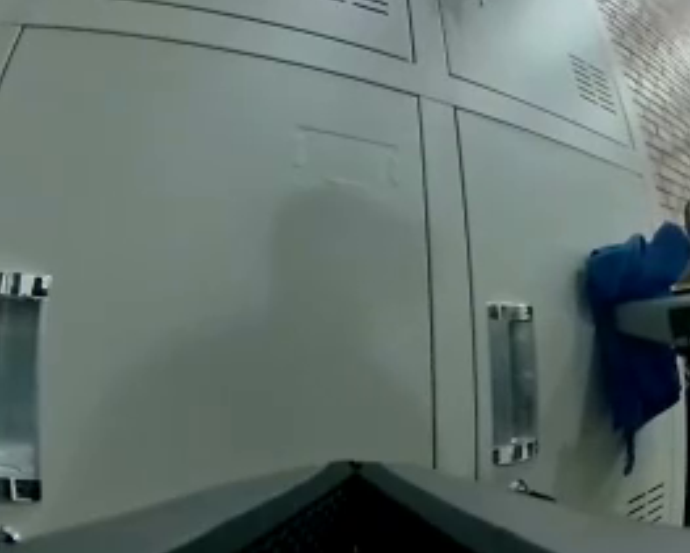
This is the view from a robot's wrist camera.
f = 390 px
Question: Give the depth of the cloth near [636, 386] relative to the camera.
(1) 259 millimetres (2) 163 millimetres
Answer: 1

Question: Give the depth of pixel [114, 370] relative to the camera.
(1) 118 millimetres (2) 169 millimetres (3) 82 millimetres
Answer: 2

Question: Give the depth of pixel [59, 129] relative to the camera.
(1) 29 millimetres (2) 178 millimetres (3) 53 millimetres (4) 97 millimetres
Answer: 2

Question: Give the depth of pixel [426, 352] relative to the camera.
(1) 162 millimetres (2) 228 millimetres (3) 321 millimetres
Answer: 2

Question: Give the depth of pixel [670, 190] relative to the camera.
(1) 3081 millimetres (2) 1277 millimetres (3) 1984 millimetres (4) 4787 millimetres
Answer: 2

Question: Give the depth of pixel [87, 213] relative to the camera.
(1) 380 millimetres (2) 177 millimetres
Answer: 2

